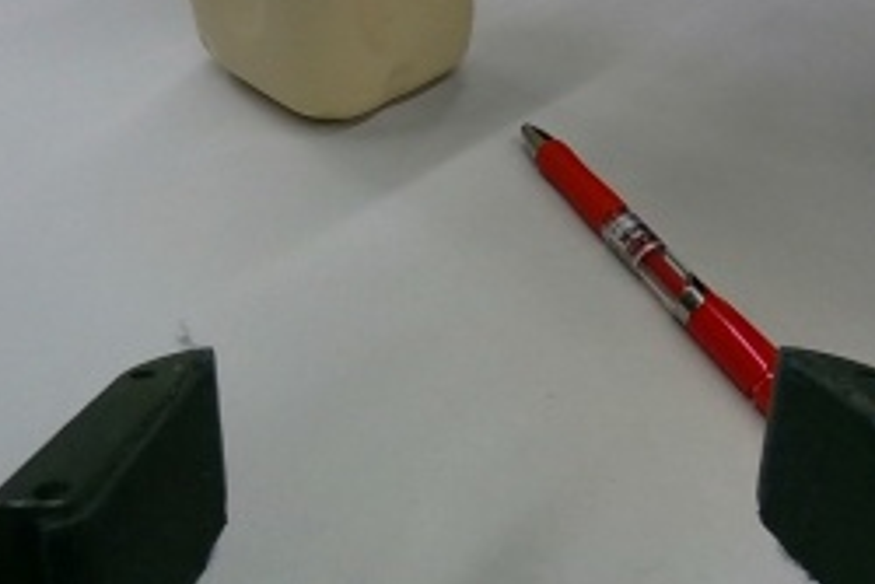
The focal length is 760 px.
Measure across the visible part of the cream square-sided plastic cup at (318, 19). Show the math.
Real size ≈ 9.6 cm
Edges: (197, 19), (470, 19)
Apparent size = 470 − 197 = 273 px
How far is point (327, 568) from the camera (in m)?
0.164
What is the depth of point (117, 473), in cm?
7.0
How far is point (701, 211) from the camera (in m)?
0.252
